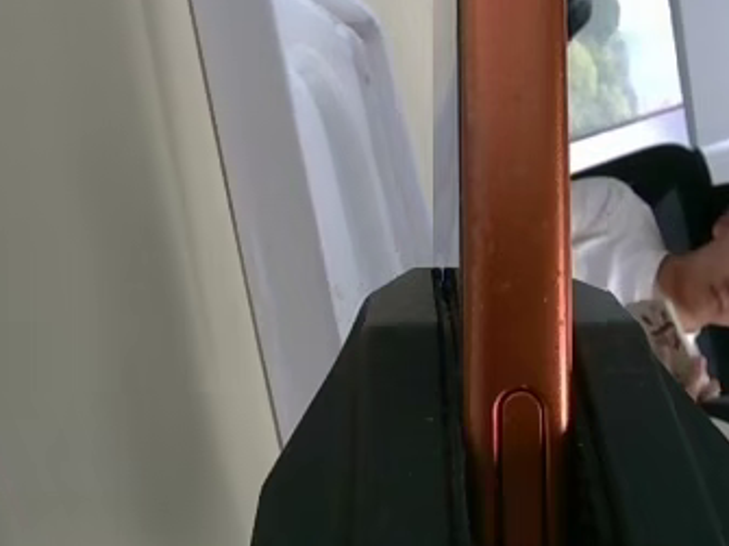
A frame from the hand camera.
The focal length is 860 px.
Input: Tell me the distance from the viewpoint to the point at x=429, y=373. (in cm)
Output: 7.3 cm
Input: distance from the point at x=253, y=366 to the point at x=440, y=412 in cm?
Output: 13.6 cm
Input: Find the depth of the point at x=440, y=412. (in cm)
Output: 6.8 cm
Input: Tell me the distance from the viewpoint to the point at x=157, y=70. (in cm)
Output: 19.3 cm
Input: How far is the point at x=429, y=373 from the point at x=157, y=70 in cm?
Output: 14.2 cm
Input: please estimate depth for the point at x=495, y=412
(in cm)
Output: 6.6 cm
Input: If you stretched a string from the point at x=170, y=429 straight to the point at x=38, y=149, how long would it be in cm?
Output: 5.7 cm
